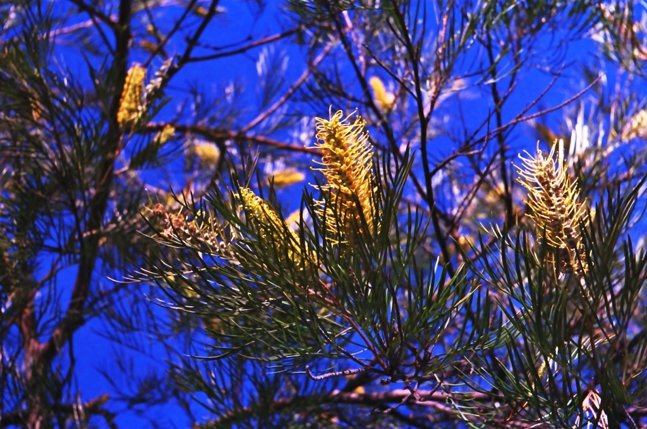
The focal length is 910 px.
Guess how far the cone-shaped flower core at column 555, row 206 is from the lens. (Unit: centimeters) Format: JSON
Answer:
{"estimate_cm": 73.5}
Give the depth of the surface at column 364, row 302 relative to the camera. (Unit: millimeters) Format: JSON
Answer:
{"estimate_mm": 756}
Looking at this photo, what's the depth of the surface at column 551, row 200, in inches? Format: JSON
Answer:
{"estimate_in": 28.9}
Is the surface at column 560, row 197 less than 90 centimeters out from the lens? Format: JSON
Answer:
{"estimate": true}
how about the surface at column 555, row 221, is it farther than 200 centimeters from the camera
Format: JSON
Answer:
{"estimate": false}
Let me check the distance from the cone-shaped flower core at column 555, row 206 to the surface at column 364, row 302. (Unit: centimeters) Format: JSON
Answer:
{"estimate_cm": 17.4}
